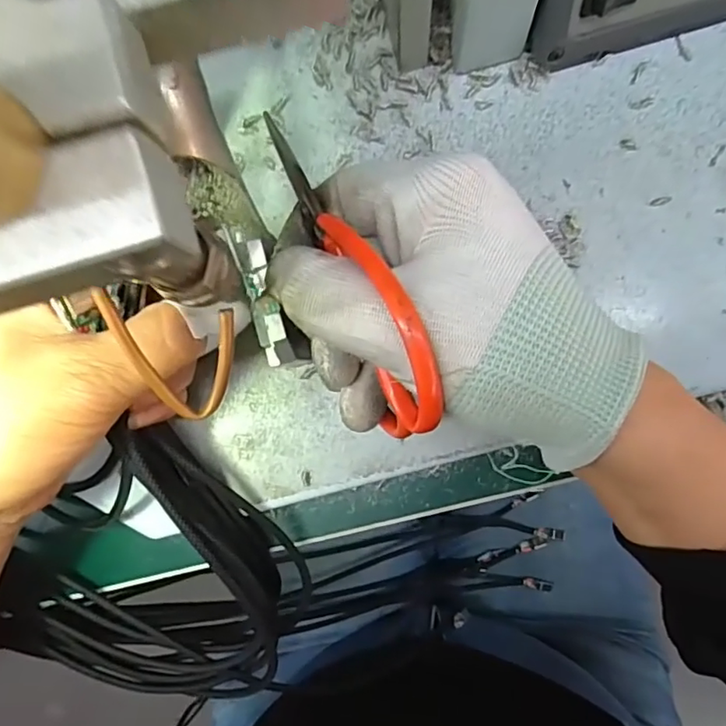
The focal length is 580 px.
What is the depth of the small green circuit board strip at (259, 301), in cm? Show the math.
Edge pixels: (233, 227), (285, 365)
Physical size ≈ 5.1 cm
Size in pixels = √((285 − 233)² + (365 − 227)²) = 147 px
Distance = focal length × physical size ÷ size in pixels = 580 × 5.1 ÷ 147 = 20.1 cm
